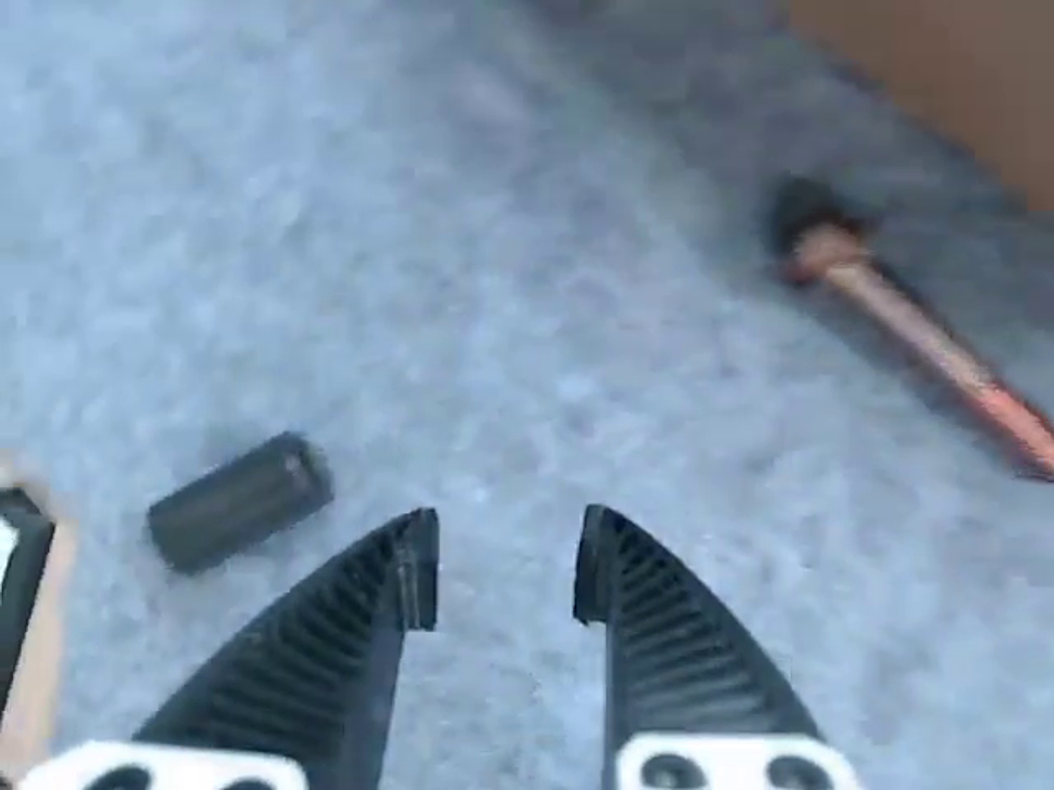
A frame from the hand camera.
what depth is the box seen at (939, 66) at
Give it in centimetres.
13.6

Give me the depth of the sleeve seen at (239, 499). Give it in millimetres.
149

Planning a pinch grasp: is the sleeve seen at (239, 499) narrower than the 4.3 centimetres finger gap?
Yep.

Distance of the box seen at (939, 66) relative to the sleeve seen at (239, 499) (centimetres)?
15.4

